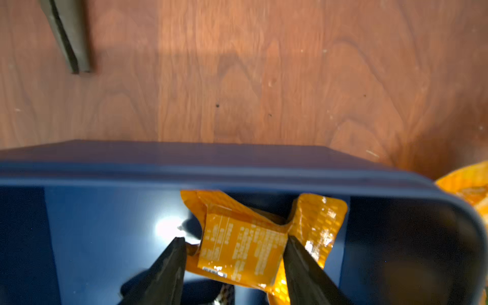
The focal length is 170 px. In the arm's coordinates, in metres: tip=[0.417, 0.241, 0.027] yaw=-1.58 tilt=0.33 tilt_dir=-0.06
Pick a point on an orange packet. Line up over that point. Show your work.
Orange packet: at (245, 245)
Where the gripper would land: (239, 248)
Gap right in the picture ≈ 0.003 m
Gap up in the picture ≈ 0.012 m
Picture right, in the arm's axes = (cos(yaw), sin(yaw)) = (cos(-1.58), sin(-1.58)) = (-0.009, -1.000)
Picture up, in the arm's axes = (-sin(yaw), cos(yaw)) = (1.000, -0.009)
Move = gap right * picture right + gap up * picture up = 0.003 * (-0.009, -1.000) + 0.012 * (1.000, -0.009) = (0.012, -0.003) m
Goal = tip + move = (0.417, 0.241) + (0.012, -0.003) = (0.429, 0.238) m
Length of the move = sqrt(0.012^2 + (-0.003)^2) = 0.012 m
Lined up already (within 0.02 m)? 0.012 < 0.02, so yes
